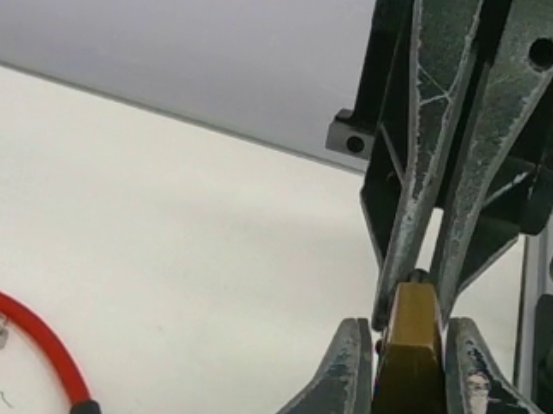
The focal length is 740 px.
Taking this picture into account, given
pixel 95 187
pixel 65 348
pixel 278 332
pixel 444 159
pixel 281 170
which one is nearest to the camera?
pixel 444 159

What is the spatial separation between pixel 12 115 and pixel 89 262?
0.22m

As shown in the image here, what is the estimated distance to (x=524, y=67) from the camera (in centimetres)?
18.4

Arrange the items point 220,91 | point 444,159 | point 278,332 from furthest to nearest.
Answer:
point 220,91
point 278,332
point 444,159

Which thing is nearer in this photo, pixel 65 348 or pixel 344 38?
pixel 65 348

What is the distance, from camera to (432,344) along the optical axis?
120mm

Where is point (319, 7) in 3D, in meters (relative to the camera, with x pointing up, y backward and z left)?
(0.200, -0.758, -0.046)

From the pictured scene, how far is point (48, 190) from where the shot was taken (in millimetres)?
648

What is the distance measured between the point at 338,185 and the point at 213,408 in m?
0.30

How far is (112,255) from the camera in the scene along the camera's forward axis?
1.943 feet

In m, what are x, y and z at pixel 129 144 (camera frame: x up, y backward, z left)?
(0.057, -0.725, 0.130)

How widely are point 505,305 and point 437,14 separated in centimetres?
46.0

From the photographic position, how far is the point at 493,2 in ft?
0.63

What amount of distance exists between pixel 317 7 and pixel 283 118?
0.432ft

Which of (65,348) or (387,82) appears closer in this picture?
(387,82)

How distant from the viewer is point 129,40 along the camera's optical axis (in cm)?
84.6

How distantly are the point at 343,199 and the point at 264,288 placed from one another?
15.6cm

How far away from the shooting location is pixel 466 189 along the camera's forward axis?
6.93 inches

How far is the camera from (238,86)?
0.83 meters

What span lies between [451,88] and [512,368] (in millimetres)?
414

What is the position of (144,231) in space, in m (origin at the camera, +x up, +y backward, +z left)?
(-0.020, -0.621, 0.101)

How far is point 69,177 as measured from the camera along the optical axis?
66.7cm

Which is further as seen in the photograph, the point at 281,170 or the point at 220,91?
the point at 220,91
